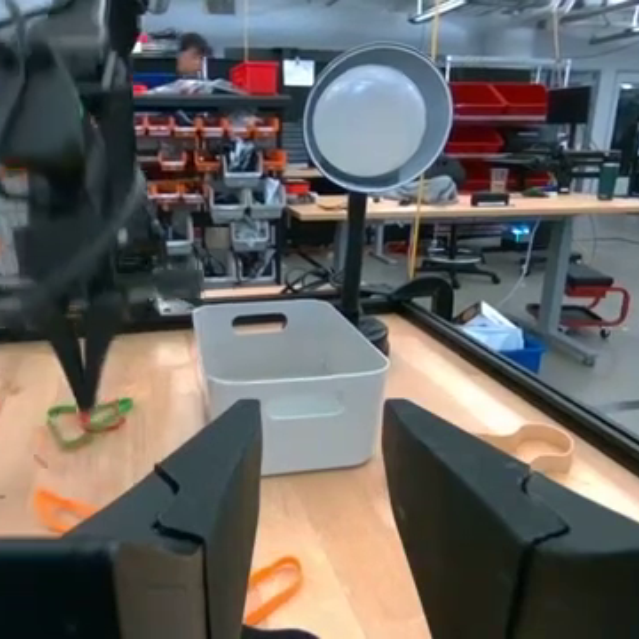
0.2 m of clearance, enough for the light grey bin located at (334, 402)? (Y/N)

Y

